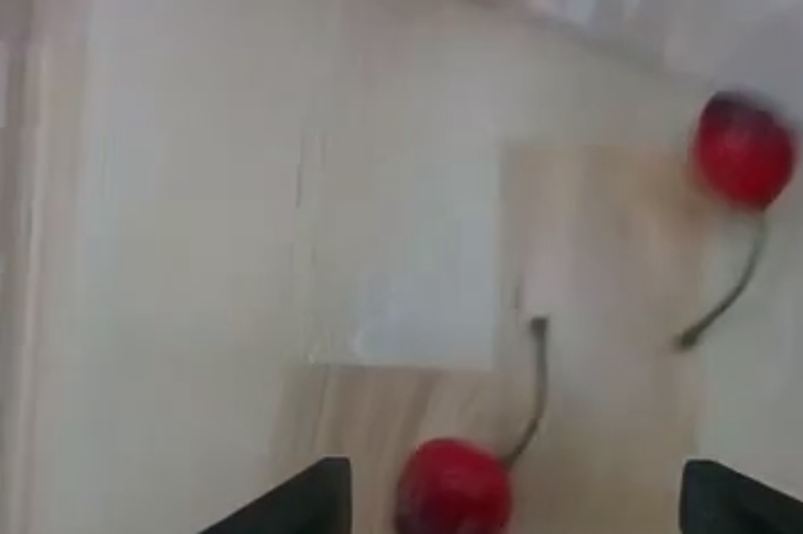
TCP correction for the cherry at 456,494 = left 0.9 cm, down 1.2 cm
end effector to the cherry at 456,494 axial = 2.0 cm
